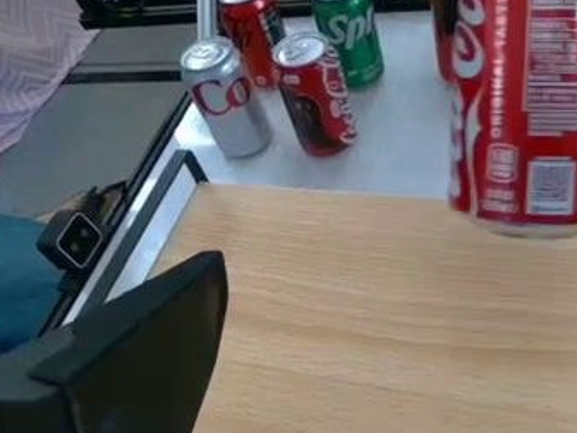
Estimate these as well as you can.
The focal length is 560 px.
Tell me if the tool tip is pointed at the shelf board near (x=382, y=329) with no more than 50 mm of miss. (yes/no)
No
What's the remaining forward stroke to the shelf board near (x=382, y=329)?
159 mm more.
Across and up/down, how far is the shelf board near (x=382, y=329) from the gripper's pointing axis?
It's 1 mm right and 121 mm down.
